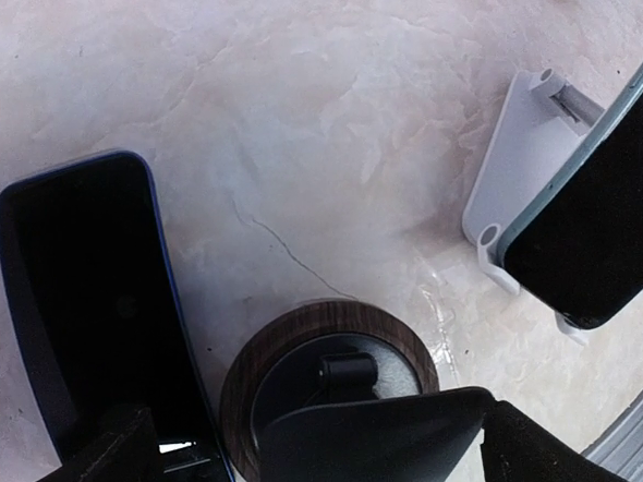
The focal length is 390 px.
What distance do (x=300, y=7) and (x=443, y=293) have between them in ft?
0.492

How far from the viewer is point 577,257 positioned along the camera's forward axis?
11.8 centimetres

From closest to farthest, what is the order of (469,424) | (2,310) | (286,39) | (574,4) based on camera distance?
(469,424) → (2,310) → (286,39) → (574,4)

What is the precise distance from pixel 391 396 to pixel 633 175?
0.124 m

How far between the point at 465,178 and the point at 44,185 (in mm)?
183

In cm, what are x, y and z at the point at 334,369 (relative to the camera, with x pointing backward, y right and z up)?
(-13.0, 0.4, -4.5)

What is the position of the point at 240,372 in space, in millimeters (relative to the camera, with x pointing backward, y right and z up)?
(-138, -31, -50)

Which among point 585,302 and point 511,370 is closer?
point 585,302

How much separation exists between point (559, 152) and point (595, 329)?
0.359ft

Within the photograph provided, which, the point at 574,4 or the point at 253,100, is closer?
the point at 253,100

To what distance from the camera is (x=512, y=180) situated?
17.3 cm

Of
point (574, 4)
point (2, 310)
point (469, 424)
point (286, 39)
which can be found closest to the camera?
point (469, 424)

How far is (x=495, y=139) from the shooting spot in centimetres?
17.3

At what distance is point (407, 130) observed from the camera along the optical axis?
0.551 feet

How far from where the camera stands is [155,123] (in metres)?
0.142

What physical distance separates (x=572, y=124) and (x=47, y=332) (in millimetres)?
276

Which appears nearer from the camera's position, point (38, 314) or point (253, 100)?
point (38, 314)

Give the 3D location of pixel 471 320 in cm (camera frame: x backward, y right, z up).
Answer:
(-16.8, 7.0, -3.7)

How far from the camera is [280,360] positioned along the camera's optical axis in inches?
5.40

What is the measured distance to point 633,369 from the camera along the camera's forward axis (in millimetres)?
200

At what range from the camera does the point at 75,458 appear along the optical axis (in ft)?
0.207

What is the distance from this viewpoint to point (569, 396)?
181mm

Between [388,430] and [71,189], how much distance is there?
0.134 m
